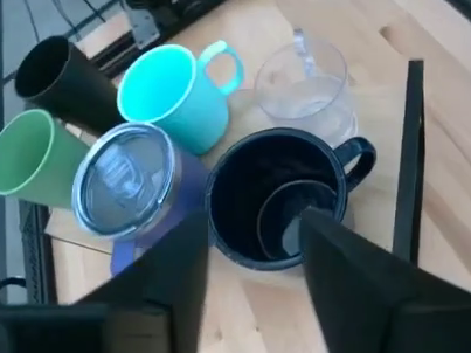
Q1. Does the ray from the fingers go within 4.9cm of the squat black mug @ column 276, row 193? Return JSON.
A1. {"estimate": false}

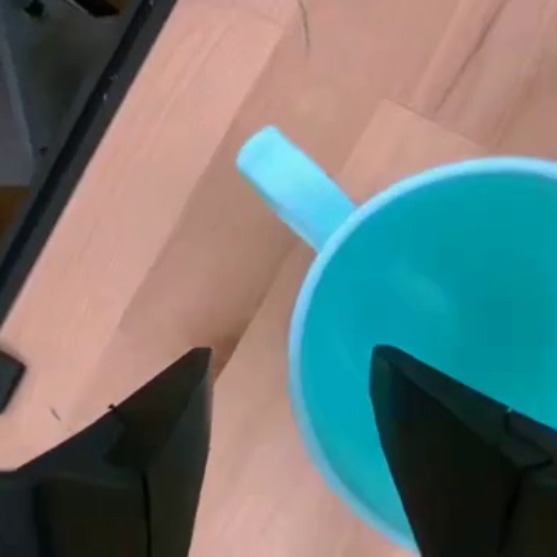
Q2. Does the ray from the fingers go within 4cm of the cyan handled mug @ column 505, row 334? Return JSON.
A2. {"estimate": false}

